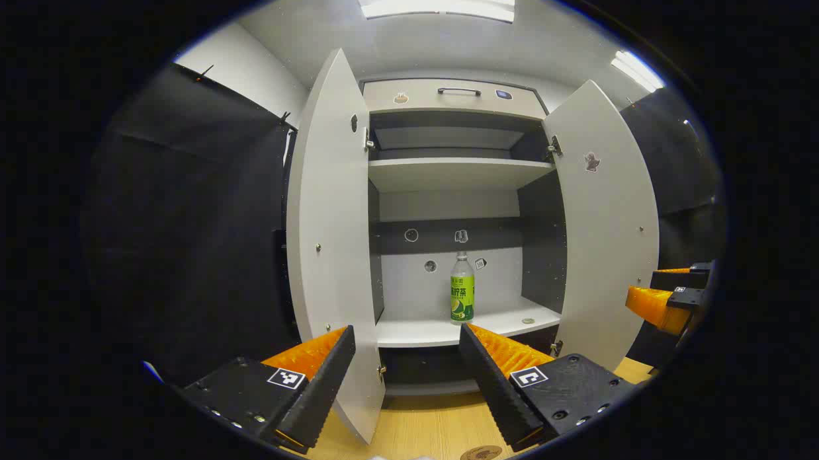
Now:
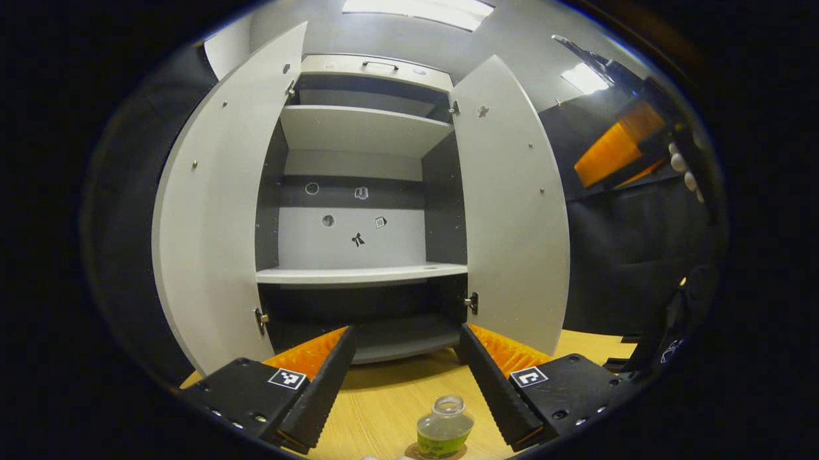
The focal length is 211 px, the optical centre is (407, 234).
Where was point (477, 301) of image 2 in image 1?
[561, 347]
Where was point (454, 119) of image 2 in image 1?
[556, 159]
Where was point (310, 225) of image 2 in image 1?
[413, 272]
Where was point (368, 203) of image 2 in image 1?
[468, 246]
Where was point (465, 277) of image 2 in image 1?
[556, 327]
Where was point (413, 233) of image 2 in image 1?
[512, 272]
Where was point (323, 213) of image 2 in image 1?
[424, 258]
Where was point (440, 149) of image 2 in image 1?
[540, 184]
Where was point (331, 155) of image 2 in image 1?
[424, 196]
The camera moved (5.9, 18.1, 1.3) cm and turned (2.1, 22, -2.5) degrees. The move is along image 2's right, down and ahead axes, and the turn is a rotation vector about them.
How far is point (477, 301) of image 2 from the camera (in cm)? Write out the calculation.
Match in image 1: (561, 347)
Lens distortion: too large to triangulate
Estimated depth ≈ 43.4 cm
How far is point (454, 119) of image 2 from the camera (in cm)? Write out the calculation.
Match in image 1: (556, 159)
Lens distortion: too large to triangulate
Estimated depth ≈ 49.8 cm
